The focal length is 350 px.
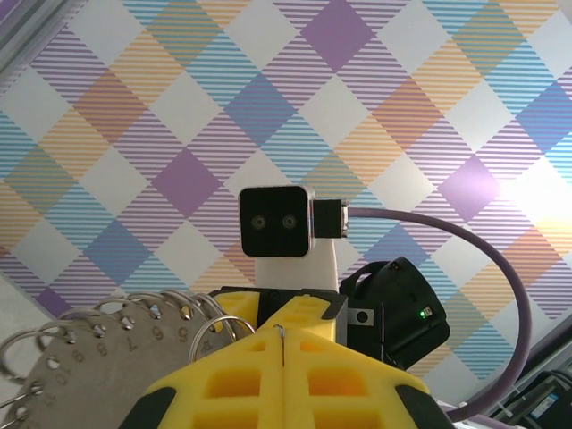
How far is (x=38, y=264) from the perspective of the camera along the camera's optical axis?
0.613 meters

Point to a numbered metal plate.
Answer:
(71,384)

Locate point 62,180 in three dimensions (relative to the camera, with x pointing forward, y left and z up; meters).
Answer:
(0.594, 0.374, 0.061)

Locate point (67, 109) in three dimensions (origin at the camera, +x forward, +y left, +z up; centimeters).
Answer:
(57.6, 35.4, 17.6)

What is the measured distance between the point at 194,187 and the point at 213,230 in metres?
0.081

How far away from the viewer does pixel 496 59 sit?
57.5 cm

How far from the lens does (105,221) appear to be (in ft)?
1.992

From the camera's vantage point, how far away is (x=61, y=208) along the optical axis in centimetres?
60.1

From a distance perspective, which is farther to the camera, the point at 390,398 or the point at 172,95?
the point at 172,95

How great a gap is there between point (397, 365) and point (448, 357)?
495 millimetres

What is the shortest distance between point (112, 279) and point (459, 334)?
0.652 meters

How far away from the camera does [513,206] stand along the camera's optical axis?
621 mm

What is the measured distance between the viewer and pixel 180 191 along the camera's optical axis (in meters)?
0.604

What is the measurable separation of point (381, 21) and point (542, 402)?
72.2 cm

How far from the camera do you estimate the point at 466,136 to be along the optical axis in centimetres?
59.7

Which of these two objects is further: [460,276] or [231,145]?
[460,276]

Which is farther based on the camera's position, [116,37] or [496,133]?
[496,133]

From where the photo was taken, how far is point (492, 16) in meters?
0.563
